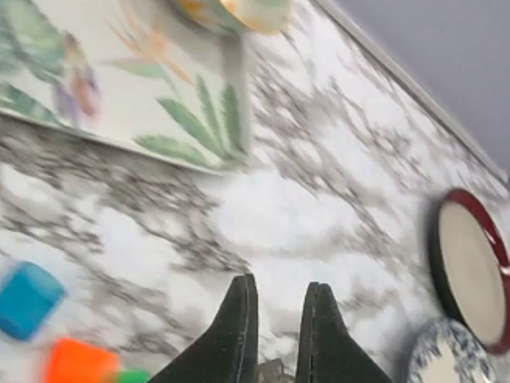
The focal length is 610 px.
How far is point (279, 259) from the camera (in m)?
0.465
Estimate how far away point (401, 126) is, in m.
0.715
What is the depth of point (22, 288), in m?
0.289
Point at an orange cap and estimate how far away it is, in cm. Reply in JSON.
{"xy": [83, 369], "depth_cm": 30.0}
